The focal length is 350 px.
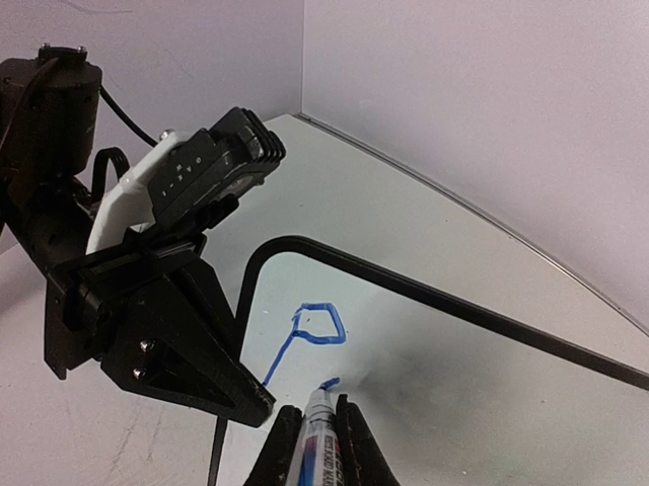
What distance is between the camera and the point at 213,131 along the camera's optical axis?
0.385 feet

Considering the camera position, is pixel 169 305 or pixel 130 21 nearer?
pixel 169 305

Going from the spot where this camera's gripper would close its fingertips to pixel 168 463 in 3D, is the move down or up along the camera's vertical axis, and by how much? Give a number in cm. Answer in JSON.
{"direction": "down", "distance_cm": 12.9}

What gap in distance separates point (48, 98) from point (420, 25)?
481mm

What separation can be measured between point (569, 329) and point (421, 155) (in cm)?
35.6

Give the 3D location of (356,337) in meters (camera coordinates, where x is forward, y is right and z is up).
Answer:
(0.126, 0.015, -0.035)

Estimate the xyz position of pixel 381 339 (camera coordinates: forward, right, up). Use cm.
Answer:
(12.2, 2.4, -3.5)

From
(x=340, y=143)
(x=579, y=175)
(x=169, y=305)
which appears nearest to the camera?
(x=169, y=305)

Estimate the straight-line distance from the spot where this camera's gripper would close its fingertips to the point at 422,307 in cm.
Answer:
4.9

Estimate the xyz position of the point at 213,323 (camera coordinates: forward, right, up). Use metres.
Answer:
(0.154, -0.048, -0.037)

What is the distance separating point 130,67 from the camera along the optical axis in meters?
0.42

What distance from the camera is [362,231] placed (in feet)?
1.44

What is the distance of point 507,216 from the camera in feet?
1.55

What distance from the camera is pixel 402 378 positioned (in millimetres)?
122

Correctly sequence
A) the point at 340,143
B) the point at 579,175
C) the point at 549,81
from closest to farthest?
1. the point at 549,81
2. the point at 579,175
3. the point at 340,143

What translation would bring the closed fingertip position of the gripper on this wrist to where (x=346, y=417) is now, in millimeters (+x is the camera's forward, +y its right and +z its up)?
(-10, 5, 6)

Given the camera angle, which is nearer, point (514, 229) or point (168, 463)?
point (168, 463)

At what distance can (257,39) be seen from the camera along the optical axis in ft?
1.80

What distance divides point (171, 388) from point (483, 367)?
13.8 centimetres

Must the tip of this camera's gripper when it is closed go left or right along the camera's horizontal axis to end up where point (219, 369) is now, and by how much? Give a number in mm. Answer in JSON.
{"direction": "left", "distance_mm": 44}

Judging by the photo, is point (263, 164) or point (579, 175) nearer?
point (263, 164)

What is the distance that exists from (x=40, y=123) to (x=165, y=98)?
0.42 m

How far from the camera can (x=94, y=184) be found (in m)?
0.15

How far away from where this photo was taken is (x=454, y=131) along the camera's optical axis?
0.48 m

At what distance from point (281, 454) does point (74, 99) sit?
0.574 ft

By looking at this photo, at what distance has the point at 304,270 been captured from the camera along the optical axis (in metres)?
0.13

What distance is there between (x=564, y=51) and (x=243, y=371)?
0.45m
